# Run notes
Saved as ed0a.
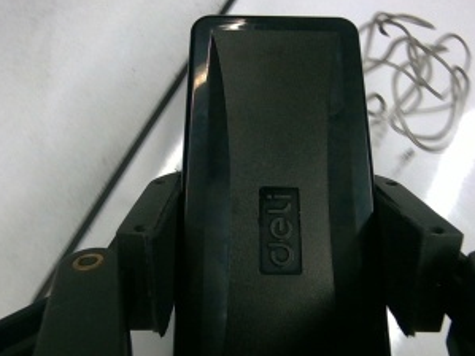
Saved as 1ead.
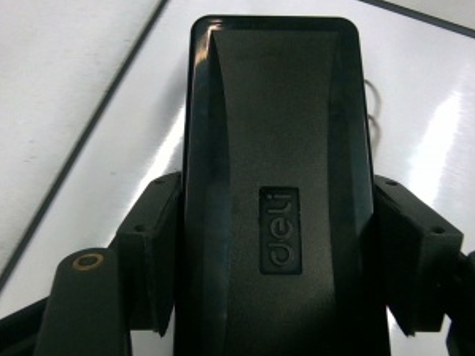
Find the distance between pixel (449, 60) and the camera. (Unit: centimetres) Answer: 12.5 cm
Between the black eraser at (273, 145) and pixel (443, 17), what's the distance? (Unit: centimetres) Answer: 10.8 cm
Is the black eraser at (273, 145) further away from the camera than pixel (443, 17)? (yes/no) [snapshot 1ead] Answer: No
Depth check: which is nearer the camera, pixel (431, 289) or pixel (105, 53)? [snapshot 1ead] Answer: Pixel (431, 289)
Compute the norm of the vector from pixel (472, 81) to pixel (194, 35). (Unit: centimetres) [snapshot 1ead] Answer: 10.3 cm
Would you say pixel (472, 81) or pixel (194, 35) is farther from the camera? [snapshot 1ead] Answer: Pixel (472, 81)
